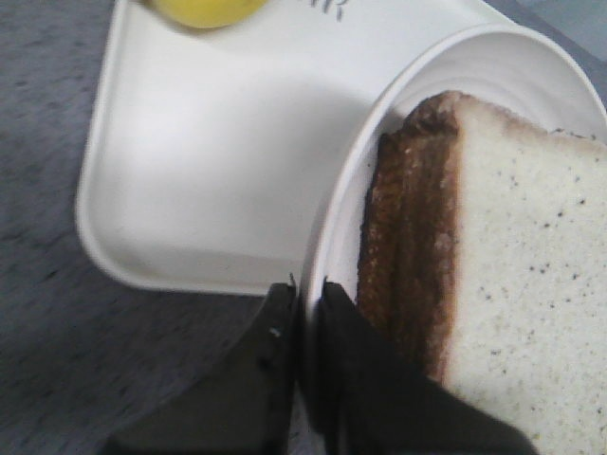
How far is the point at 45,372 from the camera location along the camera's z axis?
0.175 meters

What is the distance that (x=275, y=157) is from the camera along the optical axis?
26.0 centimetres

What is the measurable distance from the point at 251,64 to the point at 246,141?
0.160 feet

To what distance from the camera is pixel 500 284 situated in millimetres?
129

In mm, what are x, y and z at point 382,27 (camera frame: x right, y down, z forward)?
(58, -133, 348)

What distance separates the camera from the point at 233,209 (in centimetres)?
23.6

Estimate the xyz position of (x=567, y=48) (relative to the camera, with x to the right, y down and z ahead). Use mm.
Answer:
(319, -191, 568)

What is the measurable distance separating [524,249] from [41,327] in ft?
0.567

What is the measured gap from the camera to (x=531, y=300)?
0.139m

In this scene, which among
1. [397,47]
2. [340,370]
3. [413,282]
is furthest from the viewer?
[397,47]

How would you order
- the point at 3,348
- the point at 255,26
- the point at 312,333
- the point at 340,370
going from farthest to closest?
the point at 255,26 > the point at 3,348 > the point at 312,333 > the point at 340,370

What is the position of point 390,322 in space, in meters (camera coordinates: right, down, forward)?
(0.026, 0.035, 0.139)

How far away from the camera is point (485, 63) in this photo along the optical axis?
163 mm

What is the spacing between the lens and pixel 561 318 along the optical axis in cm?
14.4

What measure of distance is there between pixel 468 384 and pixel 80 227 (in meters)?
0.149

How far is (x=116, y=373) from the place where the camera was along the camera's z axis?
0.619 ft

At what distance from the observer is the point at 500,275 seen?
5.04 inches

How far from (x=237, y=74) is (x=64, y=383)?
0.562ft

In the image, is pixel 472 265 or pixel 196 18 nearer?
pixel 472 265

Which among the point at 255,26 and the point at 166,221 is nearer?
the point at 166,221

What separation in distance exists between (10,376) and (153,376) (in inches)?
2.03

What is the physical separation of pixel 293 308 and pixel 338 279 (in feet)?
0.112

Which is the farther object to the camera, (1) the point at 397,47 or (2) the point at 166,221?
(1) the point at 397,47
